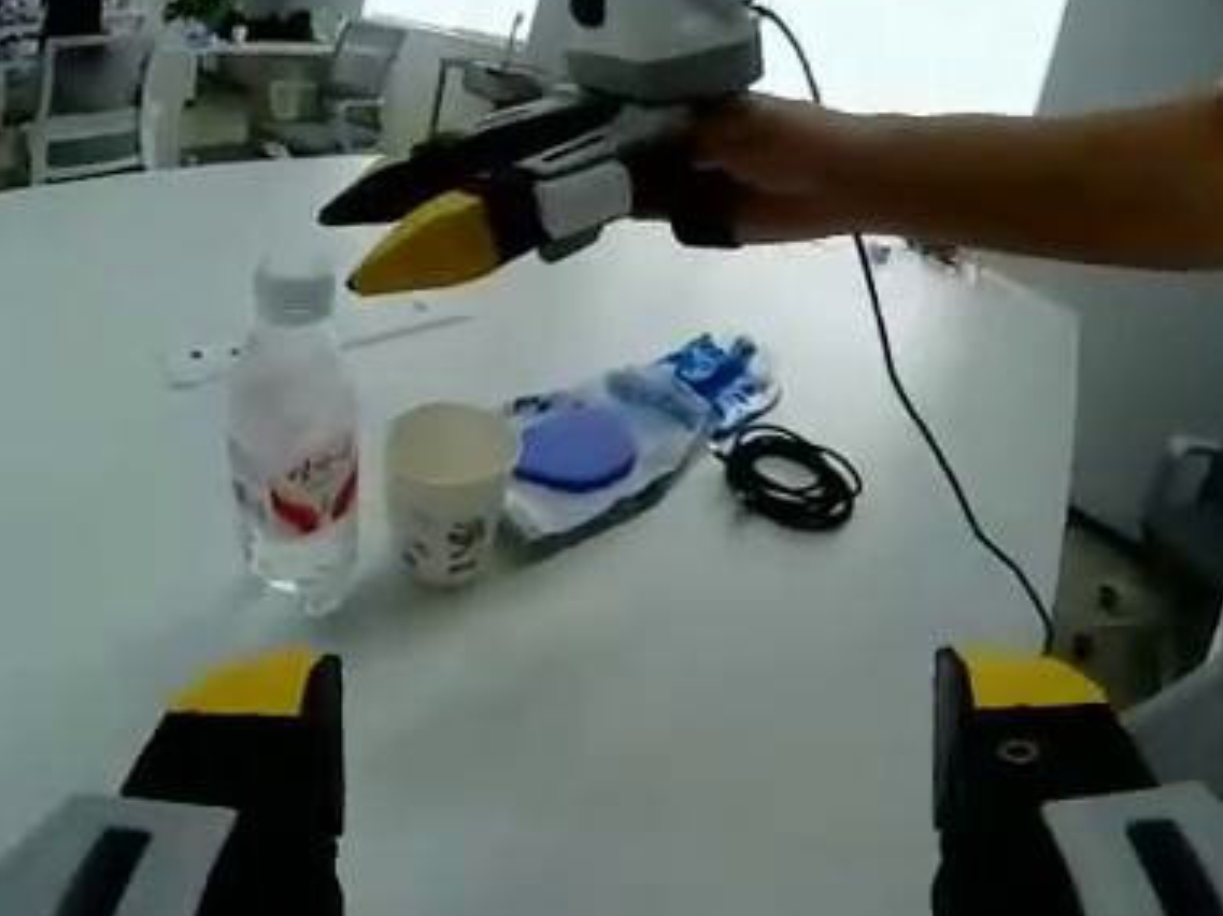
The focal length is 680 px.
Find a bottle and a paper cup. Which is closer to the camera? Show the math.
Bottle: pixel (292, 449), depth ≈ 24.4 cm
Paper cup: pixel (450, 456), depth ≈ 32.5 cm
Compare the depths: 24.4 < 32.5
Answer: bottle
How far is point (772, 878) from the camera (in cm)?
22.6
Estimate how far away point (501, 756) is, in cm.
25.8
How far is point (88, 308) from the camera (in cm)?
45.6
